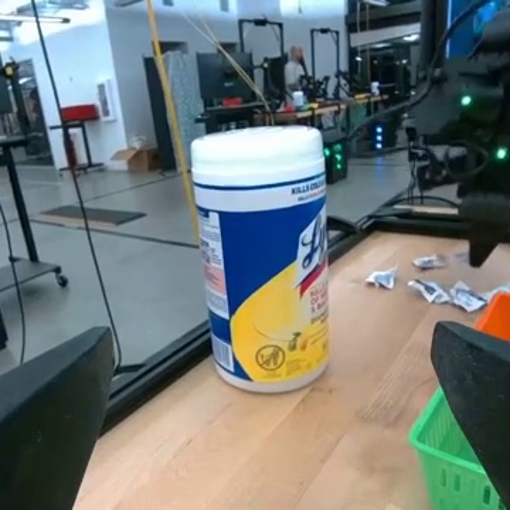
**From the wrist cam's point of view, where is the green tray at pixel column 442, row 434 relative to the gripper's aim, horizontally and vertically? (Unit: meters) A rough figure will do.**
right by 0.12 m, then down by 0.14 m

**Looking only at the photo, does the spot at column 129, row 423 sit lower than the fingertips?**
yep

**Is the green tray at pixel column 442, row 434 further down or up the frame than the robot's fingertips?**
down

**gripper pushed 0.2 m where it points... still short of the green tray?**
nope

